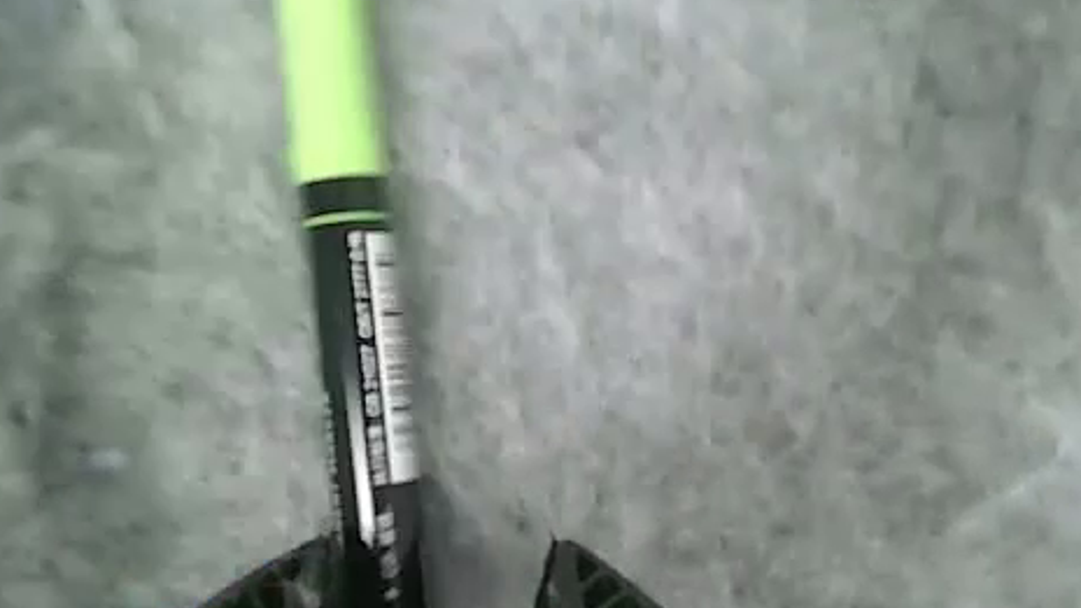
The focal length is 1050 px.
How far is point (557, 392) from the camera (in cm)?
13.7
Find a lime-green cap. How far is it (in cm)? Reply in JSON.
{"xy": [331, 96], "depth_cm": 12.8}
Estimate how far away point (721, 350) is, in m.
0.138
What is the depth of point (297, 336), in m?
0.134
